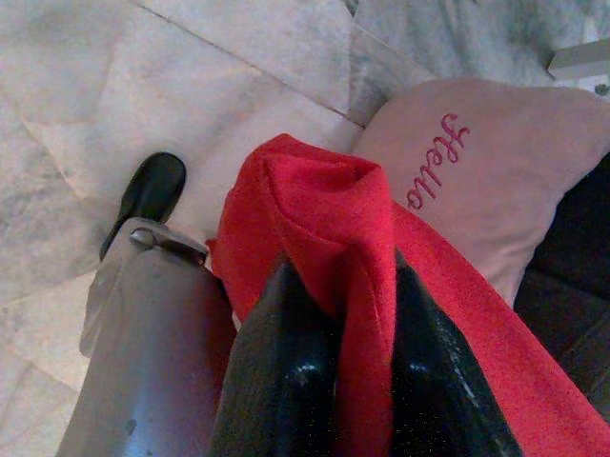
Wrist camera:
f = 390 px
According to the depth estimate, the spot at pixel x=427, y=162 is 535 mm from the camera.
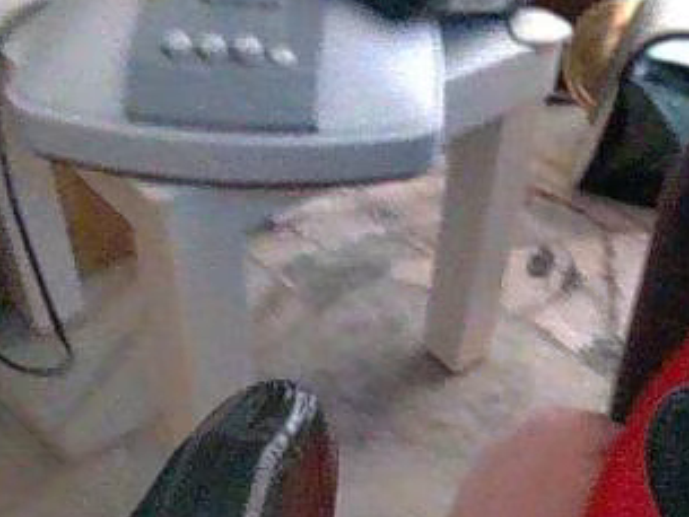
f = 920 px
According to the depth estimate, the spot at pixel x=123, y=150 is 494 mm from the camera.
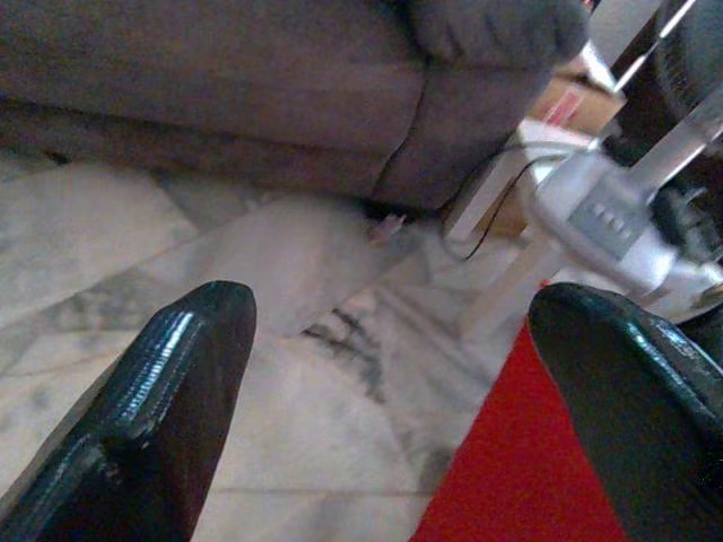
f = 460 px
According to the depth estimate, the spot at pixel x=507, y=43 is 701 mm from the camera.
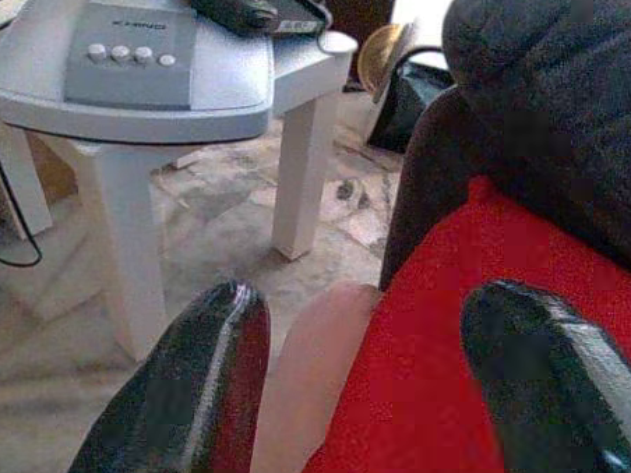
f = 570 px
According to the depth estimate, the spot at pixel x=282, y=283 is 862 mm from the camera.
